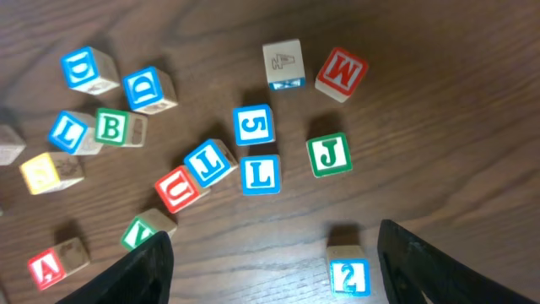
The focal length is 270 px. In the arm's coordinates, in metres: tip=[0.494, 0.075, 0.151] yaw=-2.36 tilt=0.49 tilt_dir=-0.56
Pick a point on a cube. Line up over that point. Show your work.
Cube: pixel (283, 62)
Spot straight below the gripper: (288, 197)
Error right in the image: about -0.003 m
Error up in the image: about 0.111 m
Image right, in the arm's axes = (cos(yaw), sin(yaw)) = (cos(-2.36), sin(-2.36)) = (-0.710, -0.704)
Image up, in the arm's axes = (-sin(yaw), cos(yaw)) = (0.704, -0.710)
Move = error right * image right + error up * image up = -0.003 * (-0.710, -0.704) + 0.111 * (0.704, -0.710) = (0.080, -0.077) m
Target = tip + move = (0.494, 0.075) + (0.080, -0.077) = (0.574, -0.002) m
Length of the move = sqrt(0.080^2 + (-0.077)^2) = 0.111 m
Lined up before moving (within 0.02 m)? 0.111 >= 0.02, so no
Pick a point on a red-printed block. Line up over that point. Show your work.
Red-printed block: pixel (45, 268)
Spot straight below the gripper: (288, 197)
Error right in the image: about -0.215 m
Error up in the image: about -0.065 m
Image right, in the arm's axes = (cos(yaw), sin(yaw)) = (cos(-2.36), sin(-2.36)) = (-0.710, -0.704)
Image up, in the arm's axes = (-sin(yaw), cos(yaw)) = (0.704, -0.710)
Move = error right * image right + error up * image up = -0.215 * (-0.710, -0.704) + (-0.065) * (0.704, -0.710) = (0.107, 0.198) m
Target = tip + move = (0.494, 0.075) + (0.107, 0.198) = (0.601, 0.273) m
Length of the move = sqrt(0.107^2 + 0.198^2) = 0.225 m
Lined up before moving (within 0.02 m)? 0.225 >= 0.02, so no
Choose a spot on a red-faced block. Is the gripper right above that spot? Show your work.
Red-faced block: pixel (180, 191)
Spot straight below the gripper: (288, 197)
Error right in the image: about -0.088 m
Error up in the image: about 0.008 m
Image right, in the arm's axes = (cos(yaw), sin(yaw)) = (cos(-2.36), sin(-2.36)) = (-0.710, -0.704)
Image up, in the arm's axes = (-sin(yaw), cos(yaw)) = (0.704, -0.710)
Move = error right * image right + error up * image up = -0.088 * (-0.710, -0.704) + 0.008 * (0.704, -0.710) = (0.068, 0.056) m
Target = tip + move = (0.494, 0.075) + (0.068, 0.056) = (0.562, 0.131) m
Length of the move = sqrt(0.068^2 + 0.056^2) = 0.088 m
Lined up (within 0.02 m)? 0.088 >= 0.02, so no
